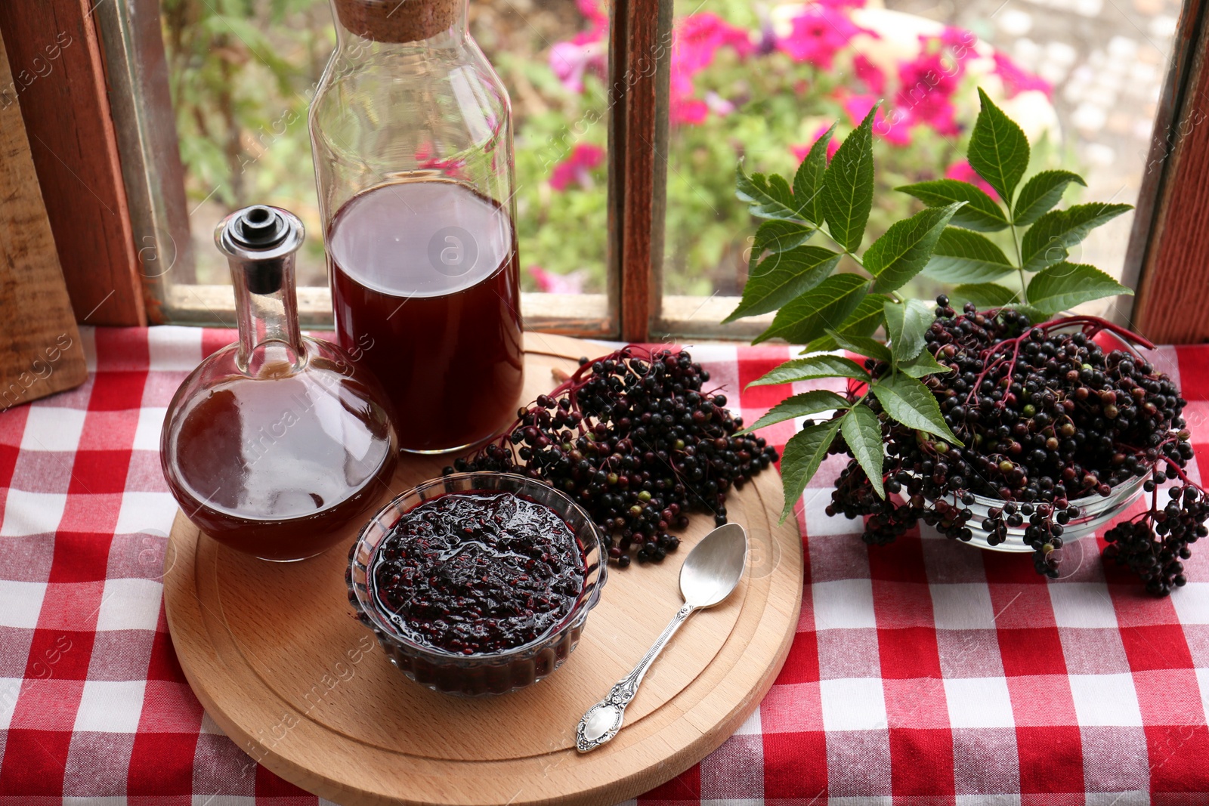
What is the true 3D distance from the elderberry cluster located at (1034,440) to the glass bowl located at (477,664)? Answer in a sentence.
Measured in 3D, the distance from the elderberry cluster located at (1034,440) to the glass bowl located at (477,664) is 25.4 centimeters.
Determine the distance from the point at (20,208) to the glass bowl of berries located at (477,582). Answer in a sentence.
The straight-line distance between the point at (20,208) and the glass bowl of berries located at (477,582) is 31.3 centimeters.
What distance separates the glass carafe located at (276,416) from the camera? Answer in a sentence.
The distance between the camera and the glass carafe located at (276,416) comes out to 72.9 centimeters.
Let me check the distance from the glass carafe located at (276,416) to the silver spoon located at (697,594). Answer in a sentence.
The distance from the glass carafe located at (276,416) to the silver spoon located at (697,594) is 19.8 centimeters.
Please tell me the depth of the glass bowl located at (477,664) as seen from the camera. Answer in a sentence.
Seen from the camera, the glass bowl located at (477,664) lies at a depth of 68.7 centimeters.
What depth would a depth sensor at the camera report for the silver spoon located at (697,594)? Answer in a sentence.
The camera is separated from the silver spoon located at (697,594) by 75.4 centimeters.
